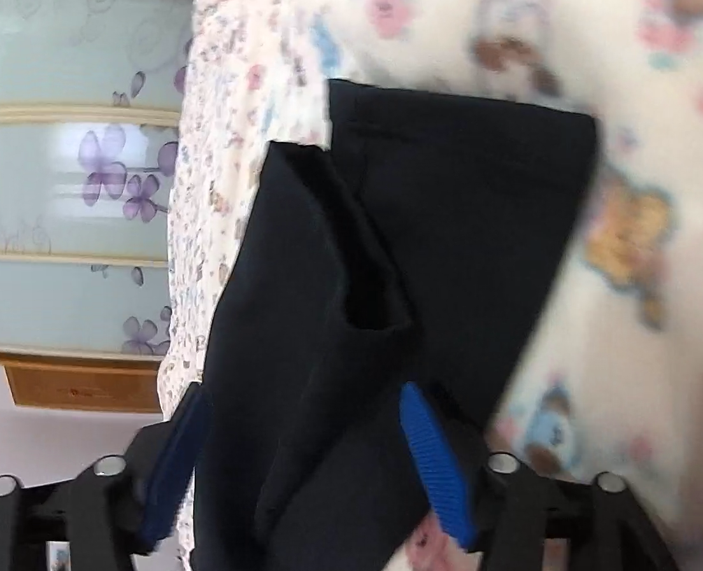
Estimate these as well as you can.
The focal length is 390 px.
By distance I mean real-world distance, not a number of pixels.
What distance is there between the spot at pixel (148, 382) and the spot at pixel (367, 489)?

3.1 metres

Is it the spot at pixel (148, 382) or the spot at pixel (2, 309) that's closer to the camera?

the spot at pixel (2, 309)

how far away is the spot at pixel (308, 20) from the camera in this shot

0.2 metres

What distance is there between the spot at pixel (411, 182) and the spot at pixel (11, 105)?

2.4 metres

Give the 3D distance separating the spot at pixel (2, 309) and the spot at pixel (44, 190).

0.9 metres

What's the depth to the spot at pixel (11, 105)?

1.3 metres

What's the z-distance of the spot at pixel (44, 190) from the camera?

1.7 metres

